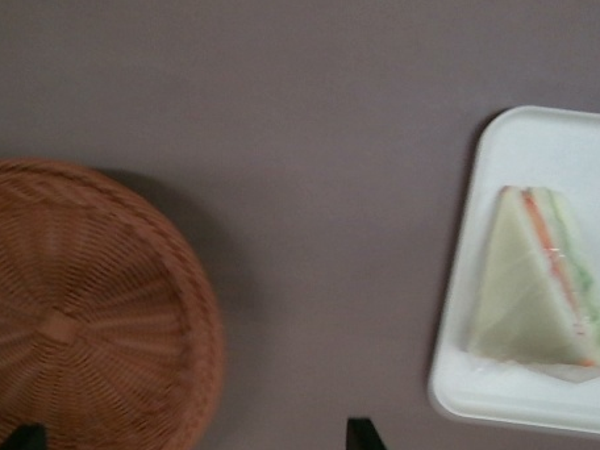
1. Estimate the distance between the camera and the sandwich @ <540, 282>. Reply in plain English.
It's about 16.3 inches away.
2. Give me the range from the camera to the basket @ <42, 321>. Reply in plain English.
Looks like 16.8 inches.
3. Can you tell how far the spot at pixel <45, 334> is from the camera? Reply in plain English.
Roughly 16.9 inches.
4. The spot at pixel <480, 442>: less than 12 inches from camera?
nope
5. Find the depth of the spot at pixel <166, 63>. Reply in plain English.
Maybe 16.1 inches.
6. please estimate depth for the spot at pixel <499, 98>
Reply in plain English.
The camera is 16.3 inches from the spot at pixel <499, 98>.
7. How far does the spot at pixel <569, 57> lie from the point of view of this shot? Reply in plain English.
Estimated at 16.1 inches.
